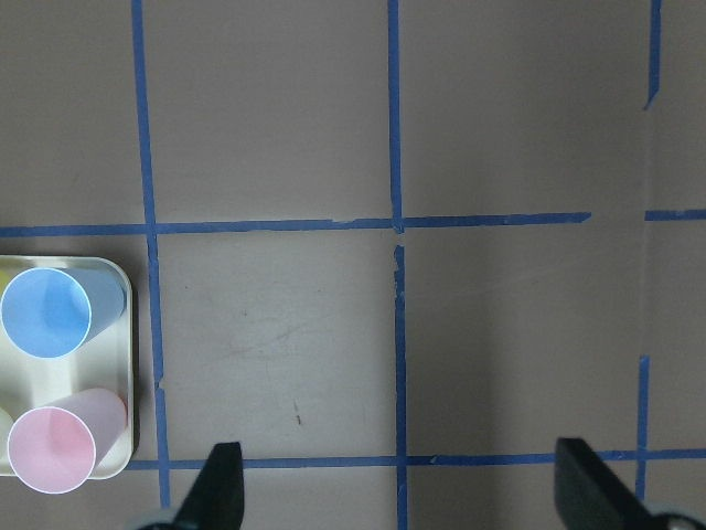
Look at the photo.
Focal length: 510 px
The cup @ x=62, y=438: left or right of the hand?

left

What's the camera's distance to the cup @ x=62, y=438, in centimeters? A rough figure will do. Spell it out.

forty-eight centimetres

